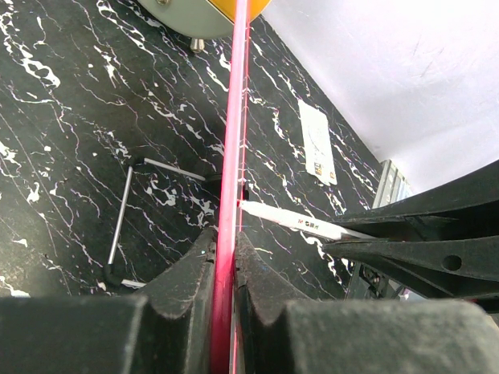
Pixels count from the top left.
Working right-to-left across the frame, which of the white marker located at <291, 220> and the thin metal rod located at <129, 170> gets handled last, the thin metal rod located at <129, 170> or the white marker located at <291, 220>?

the thin metal rod

A laser rangefinder at the camera fires one pulse that strikes both the white marker located at <291, 220> and the thin metal rod located at <129, 170>. Does the reflection off the white marker located at <291, 220> come back earlier?

yes

If this photo were rotated a full 360 degrees, would the thin metal rod located at <129, 170> end up to the right or left of the white marker located at <291, 220>?

left

